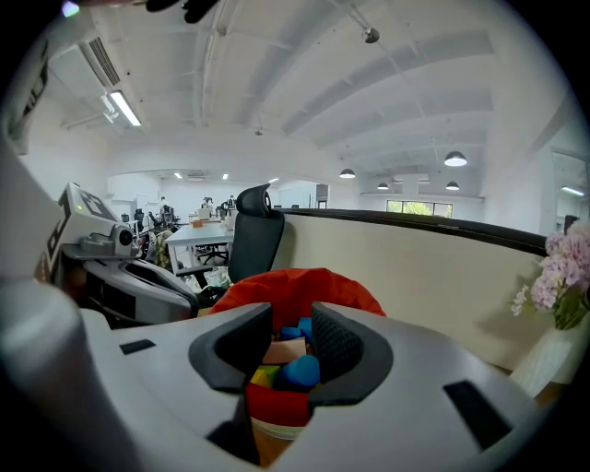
> Is it the spot at pixel [350, 336] or the spot at pixel [297, 174] that's closer to the camera?
(a) the spot at pixel [350, 336] (b) the spot at pixel [297, 174]
a
> Is it the spot at pixel [308, 164] or the spot at pixel [271, 252] that's closer to the camera?
(a) the spot at pixel [271, 252] (b) the spot at pixel [308, 164]
a
> Is it the spot at pixel [201, 278] or the spot at pixel [241, 153] that's closer to the camera?
(a) the spot at pixel [201, 278] (b) the spot at pixel [241, 153]
a
